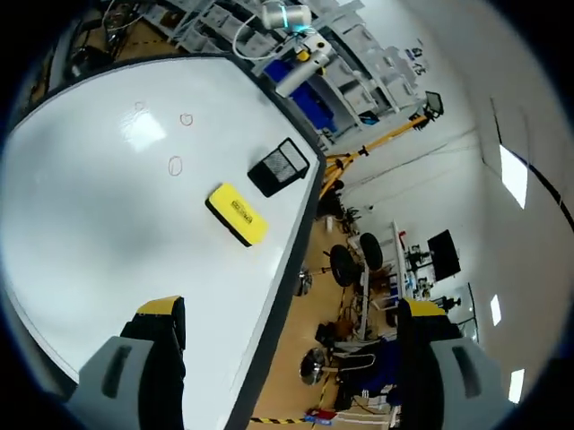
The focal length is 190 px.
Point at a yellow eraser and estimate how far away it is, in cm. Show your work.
Position in the image: (226, 203)
Endpoints: (214, 190), (261, 240)
Size in the image = sqrt((261 - 214)**2 + (240 - 190)**2) = 69 px
Actual size ~ 11.2 cm
Distance = focal length * actual size / size in the image = 190 * 11.2 / 69 = 30.8 cm
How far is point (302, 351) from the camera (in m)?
1.301
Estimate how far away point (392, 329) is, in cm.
315.5
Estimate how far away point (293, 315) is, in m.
1.402
